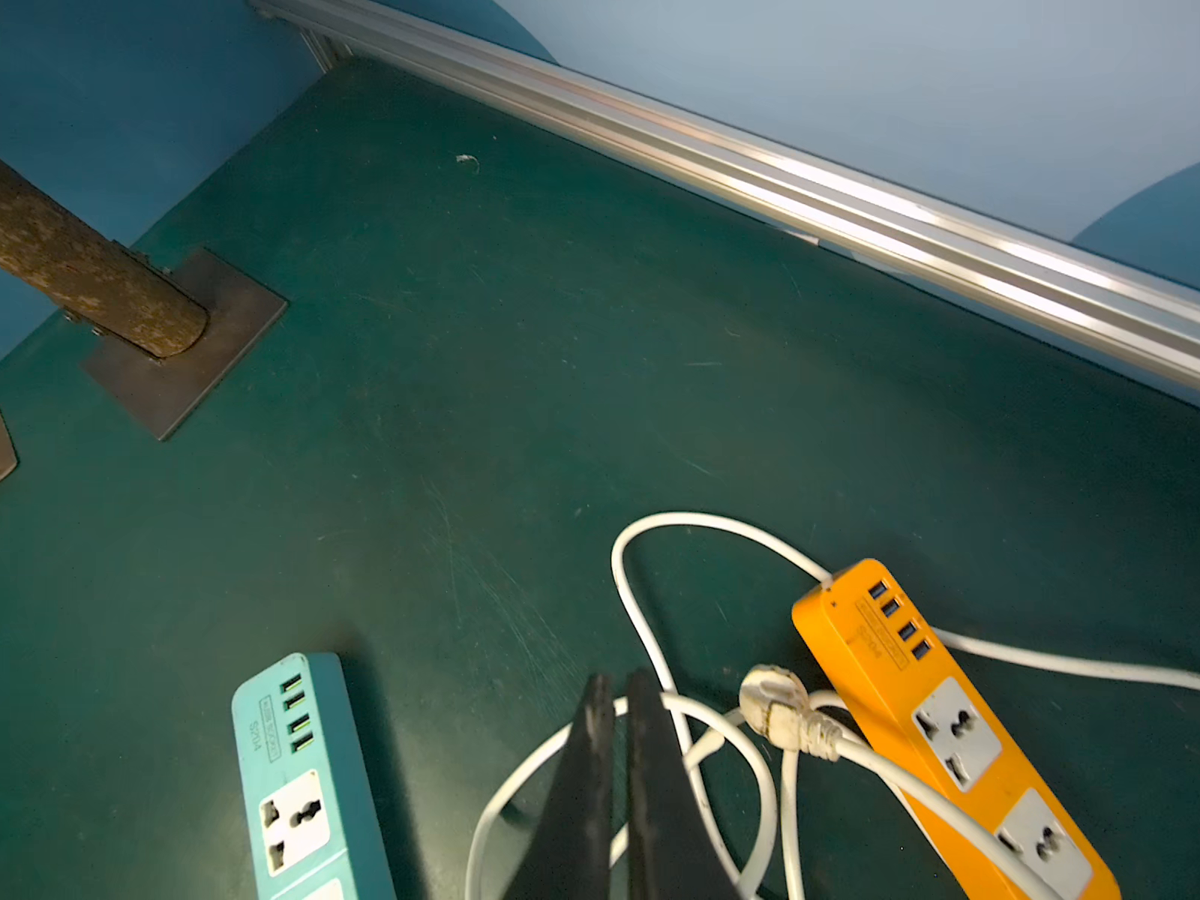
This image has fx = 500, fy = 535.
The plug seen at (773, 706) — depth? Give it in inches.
9.9 inches

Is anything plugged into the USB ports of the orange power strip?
No, they're empty.

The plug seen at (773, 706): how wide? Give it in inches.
1.1 inches

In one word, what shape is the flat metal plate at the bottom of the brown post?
Rectangular

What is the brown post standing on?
A flat metal plate

